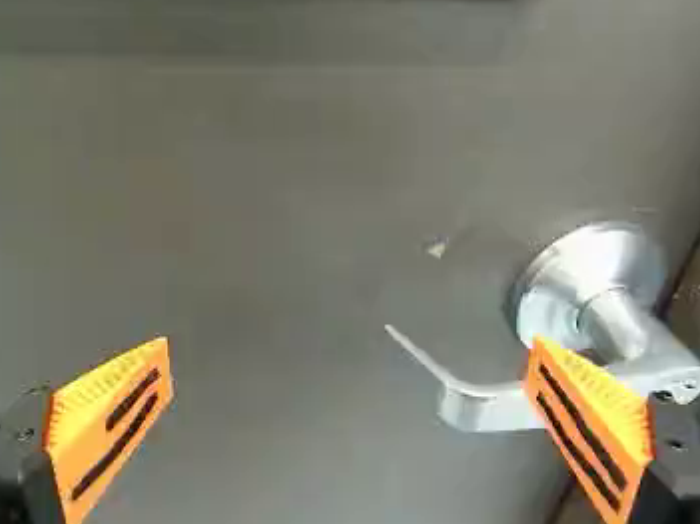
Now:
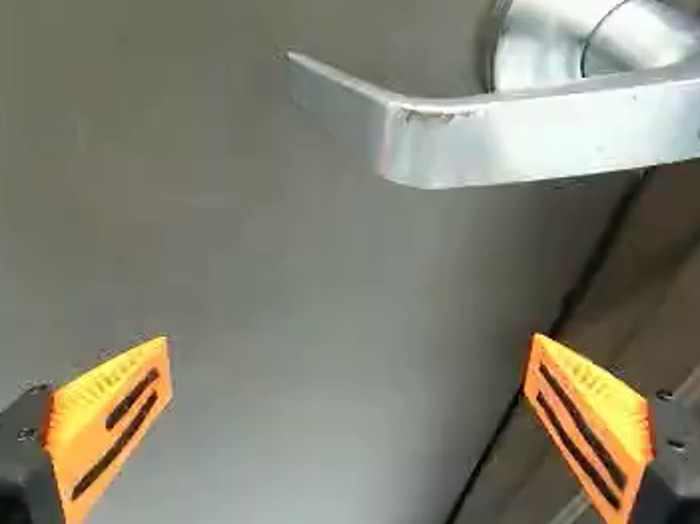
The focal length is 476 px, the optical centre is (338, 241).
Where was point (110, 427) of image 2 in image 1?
on the gripper
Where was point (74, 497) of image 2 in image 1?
on the gripper
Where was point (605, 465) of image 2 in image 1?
on the gripper
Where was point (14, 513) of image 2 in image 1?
on the gripper
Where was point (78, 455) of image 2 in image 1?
on the gripper
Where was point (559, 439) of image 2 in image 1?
on the gripper
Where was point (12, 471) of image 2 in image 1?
on the gripper
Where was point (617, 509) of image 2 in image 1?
on the gripper
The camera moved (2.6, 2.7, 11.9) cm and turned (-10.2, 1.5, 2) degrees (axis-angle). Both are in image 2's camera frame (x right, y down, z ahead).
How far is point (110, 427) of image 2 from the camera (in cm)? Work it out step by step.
Same point in image 1: it moves with the camera, so can't triangulate
Depth ~ 14.5 cm
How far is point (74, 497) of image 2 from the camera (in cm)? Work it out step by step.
Same point in image 1: it moves with the camera, so can't triangulate
Depth ~ 12.7 cm
